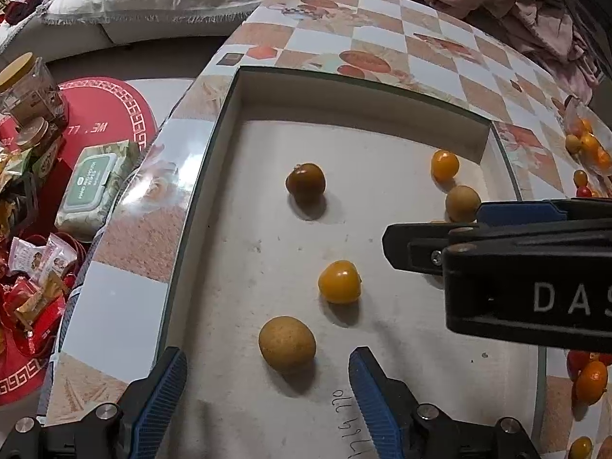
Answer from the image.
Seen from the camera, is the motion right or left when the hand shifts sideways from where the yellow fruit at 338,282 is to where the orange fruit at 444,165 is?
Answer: right
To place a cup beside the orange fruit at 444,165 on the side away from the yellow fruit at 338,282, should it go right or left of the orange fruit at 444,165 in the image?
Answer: right
